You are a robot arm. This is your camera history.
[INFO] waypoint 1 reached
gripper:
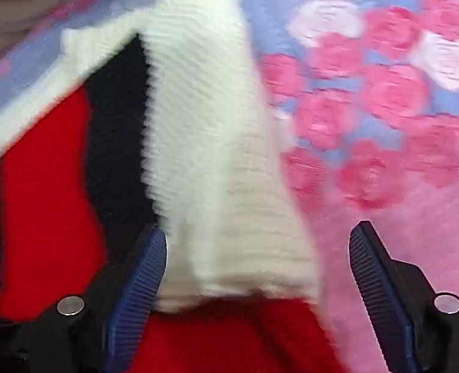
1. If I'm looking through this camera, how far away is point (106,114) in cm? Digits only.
20.5
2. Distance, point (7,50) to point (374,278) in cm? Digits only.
46.3
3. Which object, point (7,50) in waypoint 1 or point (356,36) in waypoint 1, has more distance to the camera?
point (7,50) in waypoint 1
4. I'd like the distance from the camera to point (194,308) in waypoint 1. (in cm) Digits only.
15.0
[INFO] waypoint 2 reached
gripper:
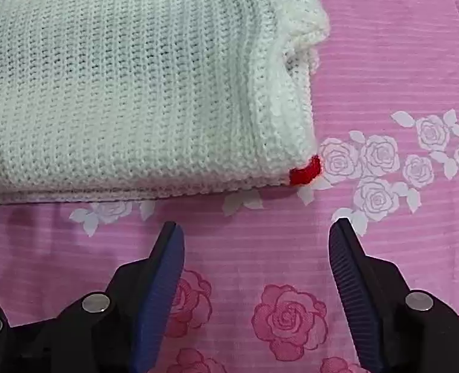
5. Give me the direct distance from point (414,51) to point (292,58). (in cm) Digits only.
12.0
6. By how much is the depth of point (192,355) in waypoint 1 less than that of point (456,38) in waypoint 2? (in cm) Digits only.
6.6
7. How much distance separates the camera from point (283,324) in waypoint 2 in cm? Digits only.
17.3
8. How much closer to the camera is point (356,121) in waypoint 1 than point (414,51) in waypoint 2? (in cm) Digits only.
5.4
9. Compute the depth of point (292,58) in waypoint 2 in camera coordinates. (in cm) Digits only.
14.9
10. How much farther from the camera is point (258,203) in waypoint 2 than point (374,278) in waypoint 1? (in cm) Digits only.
10.0
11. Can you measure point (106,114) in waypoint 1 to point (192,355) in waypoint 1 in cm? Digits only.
14.0
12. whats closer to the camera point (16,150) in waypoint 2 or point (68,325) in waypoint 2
point (68,325) in waypoint 2
